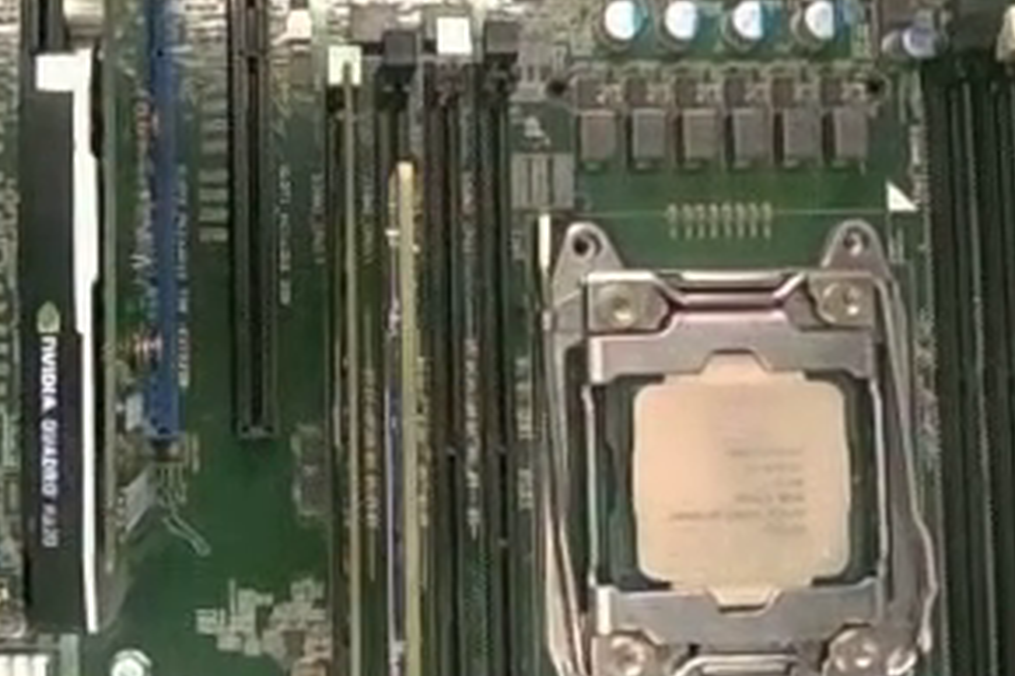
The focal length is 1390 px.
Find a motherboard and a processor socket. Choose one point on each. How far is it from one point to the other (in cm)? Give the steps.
Motherboard: at (260, 604), depth ≈ 27.6 cm
Processor socket: at (729, 481), depth ≈ 27.3 cm
Offset across the image ≈ 9.6 cm
Depth offset = 27.6 - 27.3 = 0.3 cm
Total distance = sqrt(offset across the image^2 + depth offset^2) = sqrt(9.6^2 + 0.3^2) = 9.6 cm
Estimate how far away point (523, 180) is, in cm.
28.3
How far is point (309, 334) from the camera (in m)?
0.28
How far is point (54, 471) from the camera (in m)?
0.21
